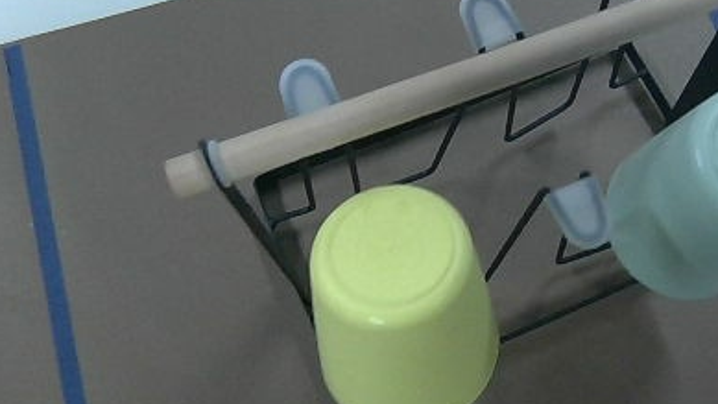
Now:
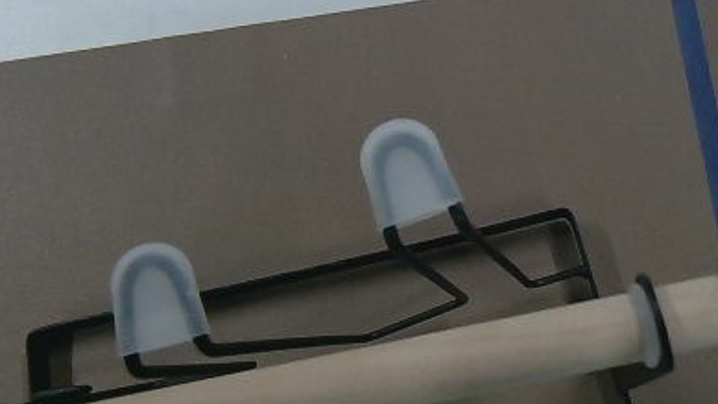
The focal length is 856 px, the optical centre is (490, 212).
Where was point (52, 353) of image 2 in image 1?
[266, 195]
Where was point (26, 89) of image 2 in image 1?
[194, 17]
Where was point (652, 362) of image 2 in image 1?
out of view
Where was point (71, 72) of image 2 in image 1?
[226, 0]
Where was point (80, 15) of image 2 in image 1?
out of view
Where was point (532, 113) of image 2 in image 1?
out of view
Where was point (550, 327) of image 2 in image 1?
out of view
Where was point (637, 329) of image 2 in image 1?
out of view
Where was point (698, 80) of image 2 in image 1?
out of view
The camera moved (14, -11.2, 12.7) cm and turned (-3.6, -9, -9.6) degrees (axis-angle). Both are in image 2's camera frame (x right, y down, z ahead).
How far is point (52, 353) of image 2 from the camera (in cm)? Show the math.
Match in image 1: (266, 195)
Lens distortion: small
Without the rotation = (266, 195) rotated by (3.6, 9, 9.6) degrees = (414, 117)
Shift in x = 414 − 52 = 362 px
Pixels from centre = 414 − 490 = -76 px
Depth = (focal length × move right − pixels from centre × move ahead) / shift = (856 × 14 − (-76) × 12.7) / 362 = (11984 − (-965.2)) / 362 = 12949.2 / 362 = 35.8 cm
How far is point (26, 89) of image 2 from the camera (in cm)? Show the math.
Match in image 1: (194, 17)
Lens distortion: small
Without the rotation = (194, 17) rotated by (3.6, 9, 9.6) degrees = (373, -67)
Shift in x = 373 − 26 = 347 px
Pixels from centre = 373 − 490 = -117 px
Depth = (focal length × move right − pixels from centre × move ahead) / shift = (856 × 14 − (-117) × 12.7) / 347 = (11984 − (-1485.9)) / 347 = 13469.9 / 347 = 38.8 cm
